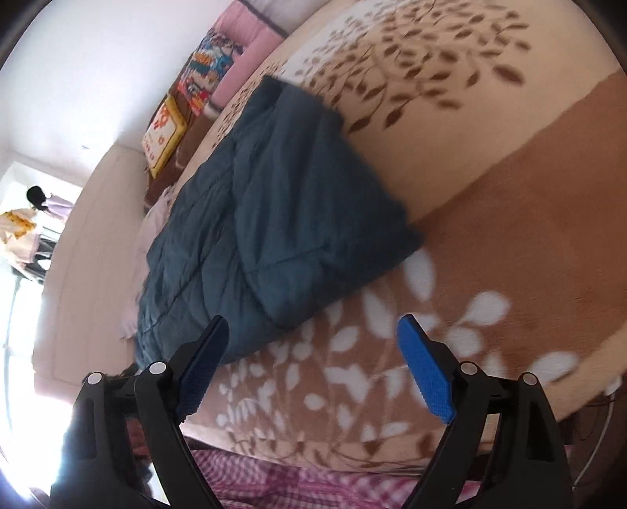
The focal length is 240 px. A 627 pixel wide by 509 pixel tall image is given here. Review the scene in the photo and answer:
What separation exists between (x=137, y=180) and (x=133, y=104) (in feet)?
1.76

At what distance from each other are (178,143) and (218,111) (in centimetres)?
36.4

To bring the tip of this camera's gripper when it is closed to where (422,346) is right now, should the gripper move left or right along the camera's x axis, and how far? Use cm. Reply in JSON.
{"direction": "right", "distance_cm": 4.3}

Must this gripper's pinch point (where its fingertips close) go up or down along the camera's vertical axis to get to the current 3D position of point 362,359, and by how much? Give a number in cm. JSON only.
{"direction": "down", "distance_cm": 3.3}

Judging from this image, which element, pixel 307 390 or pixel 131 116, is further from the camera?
pixel 131 116

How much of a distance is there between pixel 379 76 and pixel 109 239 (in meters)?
1.39

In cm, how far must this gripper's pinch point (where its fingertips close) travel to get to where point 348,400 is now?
7.4

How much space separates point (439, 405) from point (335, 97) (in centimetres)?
32.4

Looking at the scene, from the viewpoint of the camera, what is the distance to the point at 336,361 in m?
0.17

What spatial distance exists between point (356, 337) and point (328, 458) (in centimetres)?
11.2

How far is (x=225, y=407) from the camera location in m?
0.26

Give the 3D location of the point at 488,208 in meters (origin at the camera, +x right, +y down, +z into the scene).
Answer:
(0.113, -0.031, 0.122)

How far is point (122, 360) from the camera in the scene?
76.7 centimetres

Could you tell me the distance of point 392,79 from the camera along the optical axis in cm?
19.9

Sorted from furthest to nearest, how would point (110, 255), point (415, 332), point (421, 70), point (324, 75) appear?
point (110, 255) > point (324, 75) > point (421, 70) > point (415, 332)

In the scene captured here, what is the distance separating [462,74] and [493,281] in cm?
18.3

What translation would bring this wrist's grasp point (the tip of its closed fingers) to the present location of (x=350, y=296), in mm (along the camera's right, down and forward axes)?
(28, -7, 44)

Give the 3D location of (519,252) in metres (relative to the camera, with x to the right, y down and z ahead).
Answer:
(0.123, -0.002, 0.104)

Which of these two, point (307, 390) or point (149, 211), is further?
point (149, 211)

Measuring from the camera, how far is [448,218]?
0.14 meters

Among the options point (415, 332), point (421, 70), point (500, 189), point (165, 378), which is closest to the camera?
point (165, 378)

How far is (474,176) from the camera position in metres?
0.13

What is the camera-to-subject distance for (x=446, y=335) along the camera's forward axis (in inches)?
4.72

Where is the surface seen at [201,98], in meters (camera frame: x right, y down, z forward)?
(-0.466, -0.674, 0.798)

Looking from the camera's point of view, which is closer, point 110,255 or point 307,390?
point 307,390

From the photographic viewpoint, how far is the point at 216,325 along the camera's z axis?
94 mm

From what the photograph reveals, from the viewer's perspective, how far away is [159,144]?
0.97 meters
